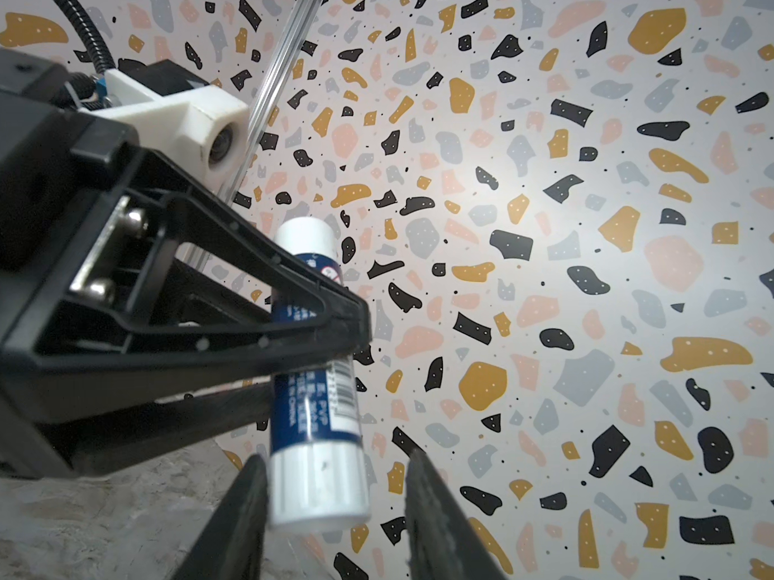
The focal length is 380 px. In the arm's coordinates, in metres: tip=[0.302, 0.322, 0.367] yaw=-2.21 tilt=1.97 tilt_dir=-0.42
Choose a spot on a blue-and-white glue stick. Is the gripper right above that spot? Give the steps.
Blue-and-white glue stick: at (318, 451)
Spot straight below the gripper: (332, 472)
Error right in the image ≈ -0.006 m
Error up in the image ≈ -0.005 m, ignoring height (the point only appears above the landing spot because of the viewpoint)
Image right, in the arm's axes = (cos(yaw), sin(yaw)) = (cos(-2.21), sin(-2.21)) = (-0.597, -0.803)
Image up, in the arm's axes = (-sin(yaw), cos(yaw)) = (0.803, -0.597)
Move = error right × image right + error up × image up = -0.006 × (-0.597, -0.803) + (-0.005) × (0.803, -0.597) = (0.000, 0.008) m
Target = tip + move = (0.302, 0.322) + (0.000, 0.008) = (0.302, 0.330) m
Distance to move = √(0.000² + 0.008²) = 0.008 m
Lined up (within 0.02 m)? 0.008 < 0.02, so yes
